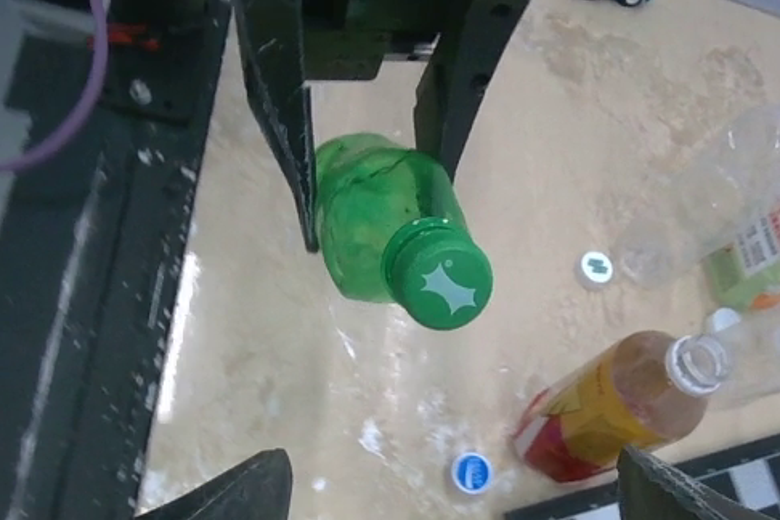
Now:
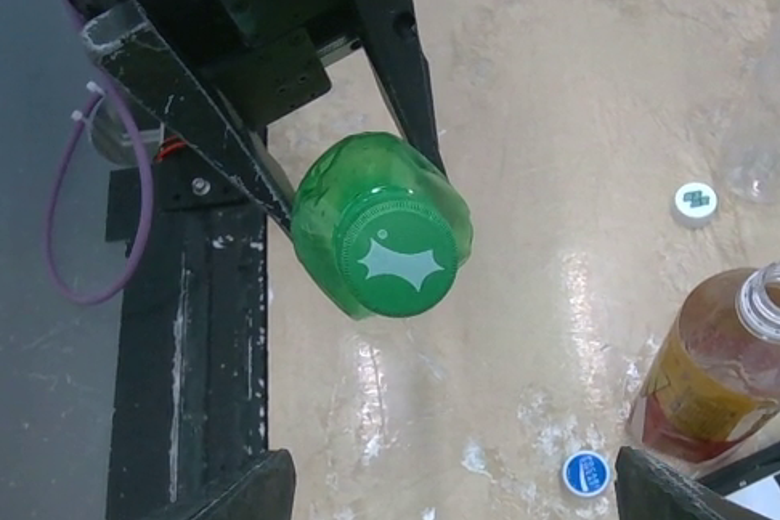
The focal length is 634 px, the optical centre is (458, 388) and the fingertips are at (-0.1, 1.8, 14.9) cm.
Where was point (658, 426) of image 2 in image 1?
[549, 444]
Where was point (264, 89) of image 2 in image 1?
[325, 55]
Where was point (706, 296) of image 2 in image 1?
[637, 345]
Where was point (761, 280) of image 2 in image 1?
[691, 343]
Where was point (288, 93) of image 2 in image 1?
[339, 67]
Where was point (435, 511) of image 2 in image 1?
[326, 481]
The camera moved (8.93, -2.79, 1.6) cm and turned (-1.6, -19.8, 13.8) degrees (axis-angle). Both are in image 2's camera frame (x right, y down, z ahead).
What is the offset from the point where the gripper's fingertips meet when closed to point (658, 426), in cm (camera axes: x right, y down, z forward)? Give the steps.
Same point in image 1: (549, 444)
Lens distortion: small
With the camera's turn undone = (549, 444) rotated by (1.6, 19.8, -13.8) degrees = (803, 377)
Parallax in x = 803 - 658 = 145 px
Pixels from centre = 803 - 458 = 345 px
Depth = (focal length × move right - pixels from centre × move ahead) / parallax = (634 × 8.93 - 345 × 1.6) / 145 = (5661.62 - 552) / 145 = 5109.62 / 145 = 35.2 cm
Right of the camera = (x - centre x) × depth / focal length = (658 - 458) × 35.2 / 634 = 11.1 cm
Down from the camera = (y - centre y) × depth / focal length = (426 - 388) × 35.2 / 634 = 2.1 cm
Offset = (right, down, depth) - fingertips = (11.1, 2.1, 35.2) - (-0.1, 1.8, 14.9) = (11.2, 0.3, 20.3) cm
Between the fingers? no
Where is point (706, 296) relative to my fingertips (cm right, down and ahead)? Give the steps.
Same point in image 1: (637, 345)
Lens distortion: small
With the camera's turn undone = (637, 345) rotated by (1.6, 19.8, -13.8) degrees = (888, 239)
Parallax in x = 888 - 706 = 182 px
Pixels from centre = 888 - 458 = 430 px
Depth = (focal length × move right - pixels from centre × move ahead) / parallax = (634 × 8.93 - 430 × 1.6) / 182 = (5661.62 - 688) / 182 = 4973.62 / 182 = 27.3 cm
Right of the camera = (x - centre x) × depth / focal length = (706 - 458) × 27.3 / 634 = 10.7 cm
Down from the camera = (y - centre y) × depth / focal length = (296 - 388) × 27.3 / 634 = -4.0 cm
Offset = (right, down, depth) - fingertips = (10.7, -4.0, 27.3) - (-0.1, 1.8, 14.9) = (10.8, -5.8, 12.4) cm
Between the fingers? no
